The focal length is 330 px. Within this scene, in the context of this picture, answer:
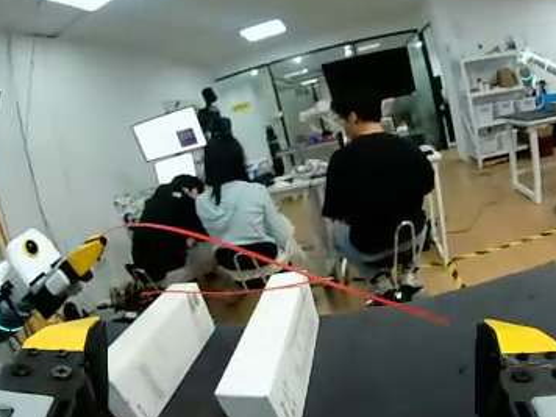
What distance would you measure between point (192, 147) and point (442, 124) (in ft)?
13.643

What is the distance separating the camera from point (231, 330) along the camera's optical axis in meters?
0.613

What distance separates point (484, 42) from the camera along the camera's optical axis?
11.457ft

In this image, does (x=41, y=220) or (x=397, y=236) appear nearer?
(x=397, y=236)

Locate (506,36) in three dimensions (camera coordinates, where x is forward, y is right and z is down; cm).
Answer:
(331.8, 320.2, -235.0)

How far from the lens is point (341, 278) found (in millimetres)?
2234

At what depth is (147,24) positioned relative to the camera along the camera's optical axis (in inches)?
121.24

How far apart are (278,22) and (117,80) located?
2.367m

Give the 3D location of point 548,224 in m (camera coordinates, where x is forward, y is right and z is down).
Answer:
(1.896, 2.065, 0.168)

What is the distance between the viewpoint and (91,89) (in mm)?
2944

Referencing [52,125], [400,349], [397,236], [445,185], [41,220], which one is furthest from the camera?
[445,185]

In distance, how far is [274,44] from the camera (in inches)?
201.91

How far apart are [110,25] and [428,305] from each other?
3.657m

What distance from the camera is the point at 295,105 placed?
17.624ft

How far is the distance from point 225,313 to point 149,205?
903 mm

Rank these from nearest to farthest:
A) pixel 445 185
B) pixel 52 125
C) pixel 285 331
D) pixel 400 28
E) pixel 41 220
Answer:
pixel 285 331 → pixel 41 220 → pixel 52 125 → pixel 445 185 → pixel 400 28

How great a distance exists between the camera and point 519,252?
176.5 cm

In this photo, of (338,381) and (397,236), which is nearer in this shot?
(338,381)

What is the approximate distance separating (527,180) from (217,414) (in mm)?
3641

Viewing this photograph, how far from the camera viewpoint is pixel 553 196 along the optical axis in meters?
2.261

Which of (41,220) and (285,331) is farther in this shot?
(41,220)

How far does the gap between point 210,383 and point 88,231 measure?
2.761 metres

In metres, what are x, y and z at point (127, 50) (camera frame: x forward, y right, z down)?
(3.582, -1.976, -1.987)
